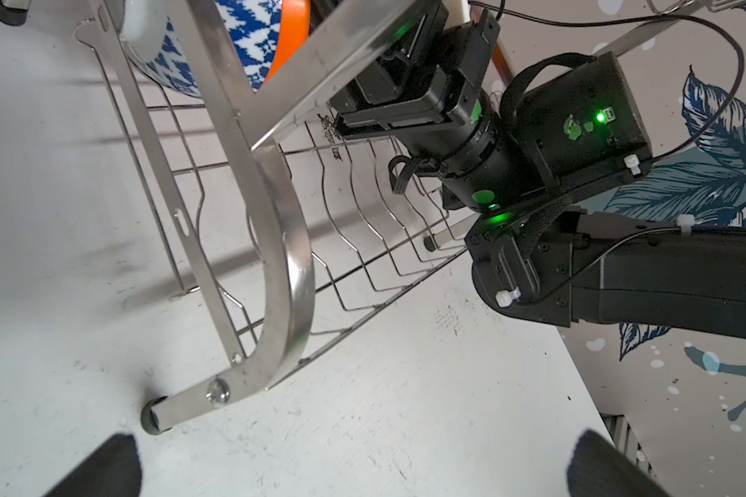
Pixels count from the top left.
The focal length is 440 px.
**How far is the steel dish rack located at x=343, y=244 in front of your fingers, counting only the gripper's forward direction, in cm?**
approx. 26.0 centimetres

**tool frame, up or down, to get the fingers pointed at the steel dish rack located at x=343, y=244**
down

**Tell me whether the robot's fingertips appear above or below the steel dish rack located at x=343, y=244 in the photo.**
below

